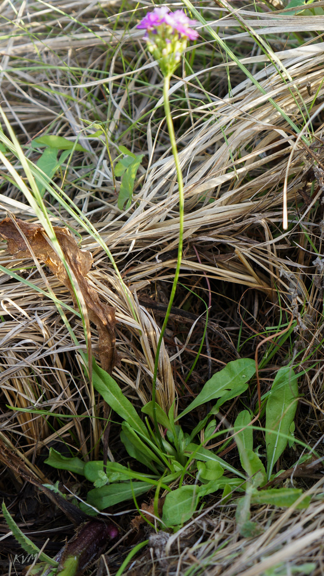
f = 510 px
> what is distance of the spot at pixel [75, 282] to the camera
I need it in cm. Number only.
34.1
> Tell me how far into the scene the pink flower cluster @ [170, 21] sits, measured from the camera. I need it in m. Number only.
0.237
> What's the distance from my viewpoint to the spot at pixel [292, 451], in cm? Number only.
34.8
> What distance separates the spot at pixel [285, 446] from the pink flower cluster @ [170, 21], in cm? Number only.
26.5
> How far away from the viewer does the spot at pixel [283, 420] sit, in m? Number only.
0.346
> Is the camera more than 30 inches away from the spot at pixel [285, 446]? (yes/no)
no
